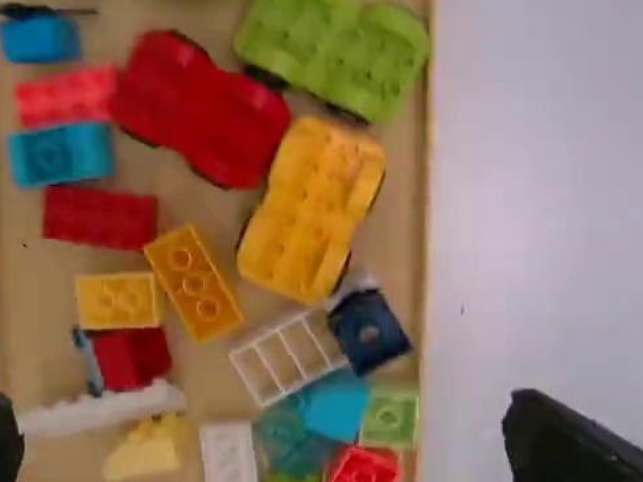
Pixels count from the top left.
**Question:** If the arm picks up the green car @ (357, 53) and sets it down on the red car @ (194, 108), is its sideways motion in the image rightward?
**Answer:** No

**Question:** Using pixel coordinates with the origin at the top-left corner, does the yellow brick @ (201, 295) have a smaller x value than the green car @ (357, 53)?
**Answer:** Yes

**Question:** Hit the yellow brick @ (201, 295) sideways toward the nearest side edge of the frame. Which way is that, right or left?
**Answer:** Left

